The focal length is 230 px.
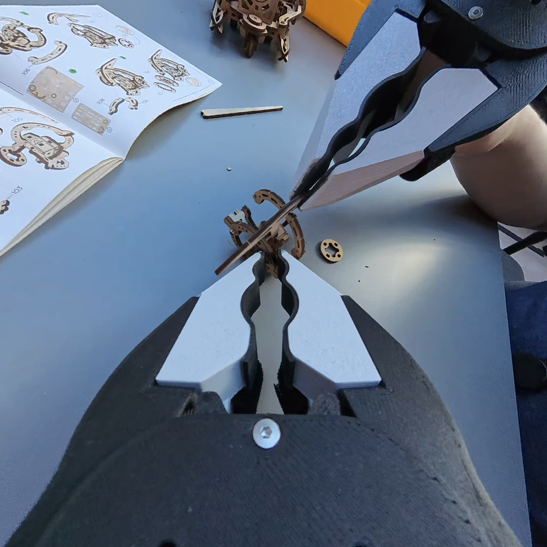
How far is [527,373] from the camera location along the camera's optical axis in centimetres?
20.6

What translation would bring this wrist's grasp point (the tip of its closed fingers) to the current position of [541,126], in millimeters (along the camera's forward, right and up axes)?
(51, 239, 117)

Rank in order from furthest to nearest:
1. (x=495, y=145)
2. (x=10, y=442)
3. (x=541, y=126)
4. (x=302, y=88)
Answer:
1. (x=302, y=88)
2. (x=541, y=126)
3. (x=495, y=145)
4. (x=10, y=442)

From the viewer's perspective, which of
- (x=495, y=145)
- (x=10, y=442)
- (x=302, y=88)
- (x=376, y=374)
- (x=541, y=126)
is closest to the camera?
(x=376, y=374)

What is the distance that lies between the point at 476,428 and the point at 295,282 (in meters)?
0.201

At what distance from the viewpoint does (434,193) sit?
29.2 cm

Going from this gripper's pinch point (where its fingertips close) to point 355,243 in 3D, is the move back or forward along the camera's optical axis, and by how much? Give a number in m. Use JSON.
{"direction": "forward", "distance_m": 0.062}

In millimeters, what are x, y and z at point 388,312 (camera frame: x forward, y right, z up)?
(195, 98, -33)

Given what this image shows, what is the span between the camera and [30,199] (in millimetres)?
135

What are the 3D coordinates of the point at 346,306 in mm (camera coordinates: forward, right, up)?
(90, 29, -13)

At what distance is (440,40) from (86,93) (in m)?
0.231

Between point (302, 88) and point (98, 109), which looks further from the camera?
point (302, 88)

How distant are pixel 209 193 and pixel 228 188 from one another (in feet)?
0.055

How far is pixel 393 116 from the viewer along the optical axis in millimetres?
148

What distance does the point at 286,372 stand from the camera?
75mm

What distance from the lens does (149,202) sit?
0.166 m

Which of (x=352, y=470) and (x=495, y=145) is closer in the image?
(x=352, y=470)

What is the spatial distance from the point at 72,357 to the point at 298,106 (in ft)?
1.037

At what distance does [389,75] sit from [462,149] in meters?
0.099

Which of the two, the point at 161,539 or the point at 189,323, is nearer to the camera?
the point at 161,539

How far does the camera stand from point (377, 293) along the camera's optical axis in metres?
0.199

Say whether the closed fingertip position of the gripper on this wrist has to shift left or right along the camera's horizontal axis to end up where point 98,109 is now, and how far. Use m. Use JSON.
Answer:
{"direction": "left", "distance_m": 0.129}

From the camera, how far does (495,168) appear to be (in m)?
0.240

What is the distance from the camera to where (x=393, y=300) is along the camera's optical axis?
0.663 ft

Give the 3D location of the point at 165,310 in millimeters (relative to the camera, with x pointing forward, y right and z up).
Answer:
(141, -67, -23)

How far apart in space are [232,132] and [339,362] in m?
0.231

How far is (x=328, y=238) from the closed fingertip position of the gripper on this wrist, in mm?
75
